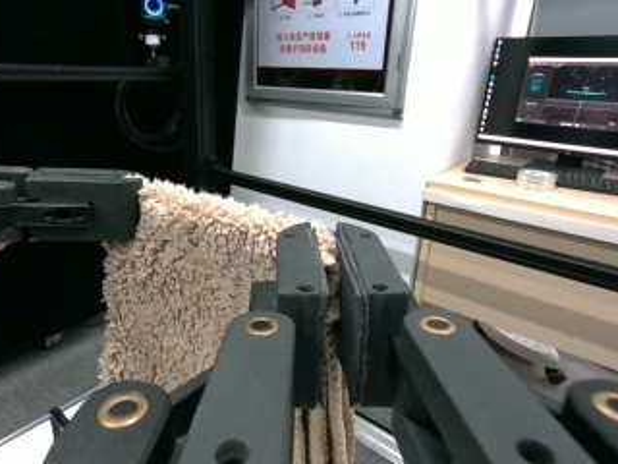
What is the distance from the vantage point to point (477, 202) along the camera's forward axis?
119.0 cm

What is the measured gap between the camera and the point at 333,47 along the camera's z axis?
1316mm

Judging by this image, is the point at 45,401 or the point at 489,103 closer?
the point at 45,401

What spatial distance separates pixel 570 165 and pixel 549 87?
276 mm

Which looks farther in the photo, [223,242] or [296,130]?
[296,130]

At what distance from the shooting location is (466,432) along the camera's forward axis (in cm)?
5.2

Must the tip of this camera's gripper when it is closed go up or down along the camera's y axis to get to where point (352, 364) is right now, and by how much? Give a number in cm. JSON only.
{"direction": "down", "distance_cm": 1.8}

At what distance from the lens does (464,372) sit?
2.43 inches

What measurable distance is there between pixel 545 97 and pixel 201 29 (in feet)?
3.67

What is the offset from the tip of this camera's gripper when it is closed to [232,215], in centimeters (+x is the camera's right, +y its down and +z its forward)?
(-3.2, -1.5, 4.5)

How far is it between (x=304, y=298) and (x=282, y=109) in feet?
4.90

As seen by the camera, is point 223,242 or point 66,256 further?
point 66,256

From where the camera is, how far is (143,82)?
1331 mm

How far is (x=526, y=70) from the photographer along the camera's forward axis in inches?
55.46

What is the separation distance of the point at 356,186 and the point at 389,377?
1.34 metres

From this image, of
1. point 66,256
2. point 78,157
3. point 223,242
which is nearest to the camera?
point 223,242

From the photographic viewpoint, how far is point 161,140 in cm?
140.1

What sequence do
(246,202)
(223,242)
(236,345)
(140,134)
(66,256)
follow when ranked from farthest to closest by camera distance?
(246,202), (66,256), (140,134), (223,242), (236,345)

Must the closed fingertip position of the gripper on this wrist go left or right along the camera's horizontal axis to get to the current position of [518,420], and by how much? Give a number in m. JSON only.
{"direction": "right", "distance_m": 0.023}

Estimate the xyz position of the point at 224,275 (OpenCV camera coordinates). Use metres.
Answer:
(-0.032, 0.016, 0.155)

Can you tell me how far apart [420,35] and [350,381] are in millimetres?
1261

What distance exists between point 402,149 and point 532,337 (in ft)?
2.18

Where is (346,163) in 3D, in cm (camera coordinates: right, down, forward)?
(12.2, -22.7, 140.0)

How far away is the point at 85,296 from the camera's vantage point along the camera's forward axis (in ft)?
5.18

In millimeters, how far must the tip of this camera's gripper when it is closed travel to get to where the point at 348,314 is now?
26

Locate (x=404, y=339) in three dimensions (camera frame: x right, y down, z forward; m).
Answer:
(0.017, 0.019, 0.074)

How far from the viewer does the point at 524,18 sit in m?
1.51
